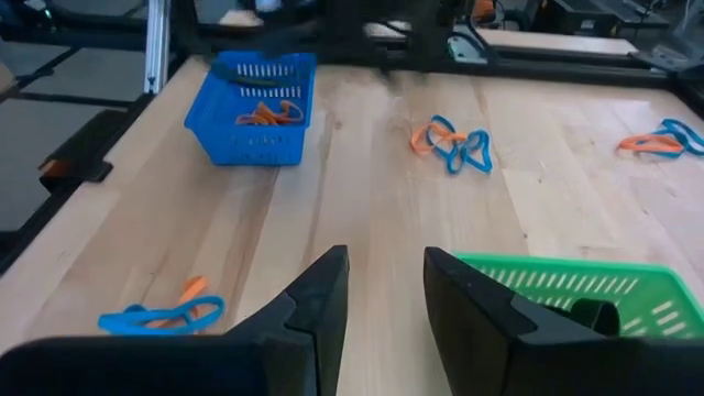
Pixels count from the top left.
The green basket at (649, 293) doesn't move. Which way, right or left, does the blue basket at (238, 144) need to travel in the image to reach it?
Right
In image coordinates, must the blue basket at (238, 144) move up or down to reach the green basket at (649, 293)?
Down
